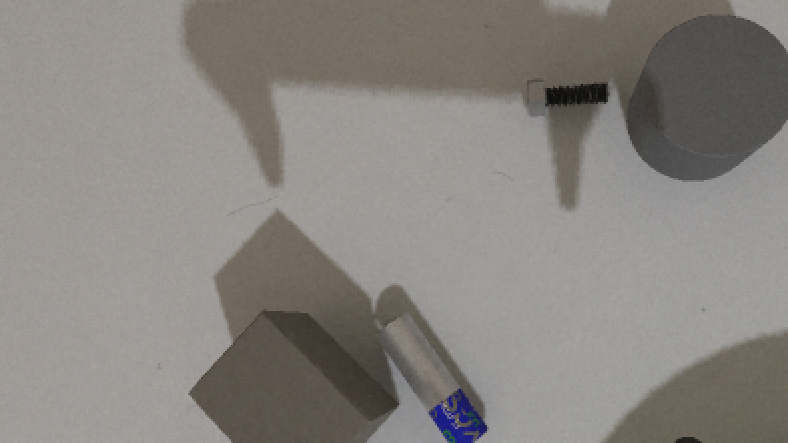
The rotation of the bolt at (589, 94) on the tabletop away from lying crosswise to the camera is 1 degree.
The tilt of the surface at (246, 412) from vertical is 90 degrees.
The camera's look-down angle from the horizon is 74 degrees.
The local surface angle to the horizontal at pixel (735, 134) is 0 degrees.
